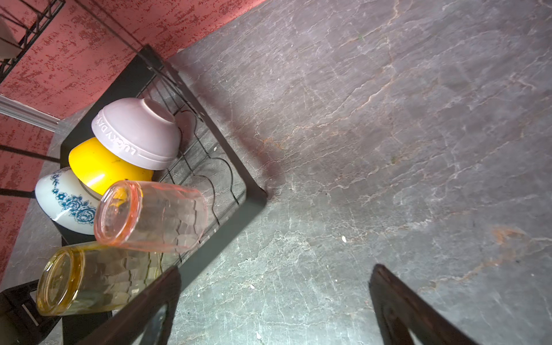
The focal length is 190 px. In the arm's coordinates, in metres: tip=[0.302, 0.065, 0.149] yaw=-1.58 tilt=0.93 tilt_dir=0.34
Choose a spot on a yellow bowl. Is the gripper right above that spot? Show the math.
Yellow bowl: at (98, 168)
Going straight down, the gripper lands at: (323, 263)
Error right in the picture: about -0.254 m
Error up in the picture: about 0.106 m
Picture right, in the arm's axes = (cos(yaw), sin(yaw)) = (cos(-1.58), sin(-1.58)) = (-0.009, -1.000)
Picture up, in the arm's axes = (-sin(yaw), cos(yaw)) = (1.000, -0.009)
Move = error right * picture right + error up * picture up = -0.254 * (-0.009, -1.000) + 0.106 * (1.000, -0.009) = (0.108, 0.253) m
Goal = tip + move = (0.302, 0.065) + (0.108, 0.253) = (0.410, 0.318) m
Distance to move = sqrt(0.108^2 + 0.253^2) = 0.275 m
Lined up (within 0.02 m)? 0.275 >= 0.02, so no
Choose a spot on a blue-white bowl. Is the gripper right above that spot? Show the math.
Blue-white bowl: at (67, 203)
Going straight down, the gripper lands at: (323, 263)
Error right in the picture: about -0.283 m
Error up in the picture: about 0.064 m
Picture right, in the arm's axes = (cos(yaw), sin(yaw)) = (cos(-1.58), sin(-1.58)) = (-0.009, -1.000)
Picture up, in the arm's axes = (-sin(yaw), cos(yaw)) = (1.000, -0.009)
Move = error right * picture right + error up * picture up = -0.283 * (-0.009, -1.000) + 0.064 * (1.000, -0.009) = (0.067, 0.282) m
Goal = tip + move = (0.302, 0.065) + (0.067, 0.282) = (0.369, 0.347) m
Distance to move = sqrt(0.067^2 + 0.282^2) = 0.290 m
Lined up (within 0.02 m)? 0.290 >= 0.02, so no
